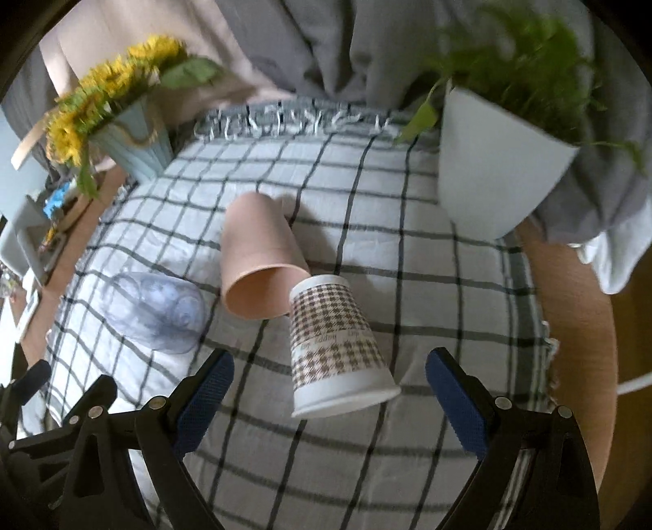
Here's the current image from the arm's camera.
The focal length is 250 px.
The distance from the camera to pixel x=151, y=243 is 28.0 centimetres.
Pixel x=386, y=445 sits 16.2 centimetres from the camera.
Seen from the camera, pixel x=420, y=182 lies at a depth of 28.8 centimetres.
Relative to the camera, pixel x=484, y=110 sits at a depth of 12.4 centimetres.
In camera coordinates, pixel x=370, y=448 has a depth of 16.3 centimetres.
